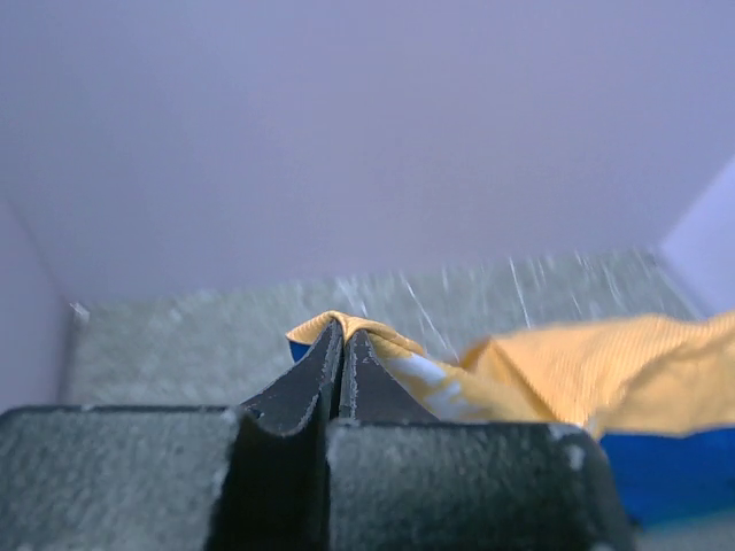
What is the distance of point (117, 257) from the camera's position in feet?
2.22

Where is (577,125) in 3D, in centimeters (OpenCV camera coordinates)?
(33.5, -24.3, 70.8)

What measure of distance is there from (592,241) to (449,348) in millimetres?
437

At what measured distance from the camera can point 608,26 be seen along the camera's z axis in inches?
23.45

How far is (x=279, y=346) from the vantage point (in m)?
0.72

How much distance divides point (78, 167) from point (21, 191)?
0.268 ft

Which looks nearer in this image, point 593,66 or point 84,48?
point 84,48

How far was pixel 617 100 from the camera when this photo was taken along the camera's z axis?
2.260 ft

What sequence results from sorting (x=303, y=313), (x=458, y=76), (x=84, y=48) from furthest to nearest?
(x=303, y=313), (x=458, y=76), (x=84, y=48)

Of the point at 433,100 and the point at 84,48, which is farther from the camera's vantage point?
the point at 433,100

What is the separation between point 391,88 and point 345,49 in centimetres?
8.2

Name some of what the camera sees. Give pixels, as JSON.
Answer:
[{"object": "orange cloth", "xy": [551, 373]}]

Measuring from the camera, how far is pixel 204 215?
662mm

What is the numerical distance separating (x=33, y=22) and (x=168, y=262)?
1.149 feet

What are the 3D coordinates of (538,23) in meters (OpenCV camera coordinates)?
(0.220, -0.326, 0.569)

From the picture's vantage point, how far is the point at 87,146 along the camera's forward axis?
1.790 ft

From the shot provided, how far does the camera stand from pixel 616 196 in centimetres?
86.1

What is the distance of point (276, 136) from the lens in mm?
597
